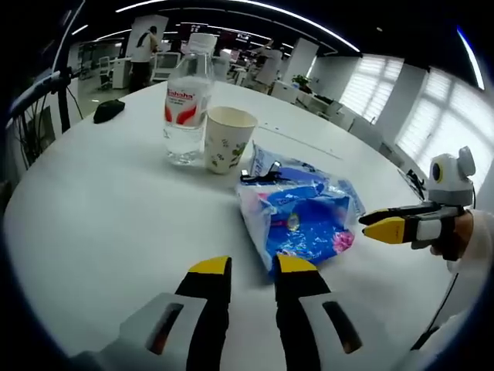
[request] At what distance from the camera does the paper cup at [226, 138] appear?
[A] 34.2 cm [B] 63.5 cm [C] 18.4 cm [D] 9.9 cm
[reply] C
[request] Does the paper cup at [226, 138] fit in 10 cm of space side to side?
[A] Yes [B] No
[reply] A
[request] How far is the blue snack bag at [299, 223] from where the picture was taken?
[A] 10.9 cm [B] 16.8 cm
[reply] B
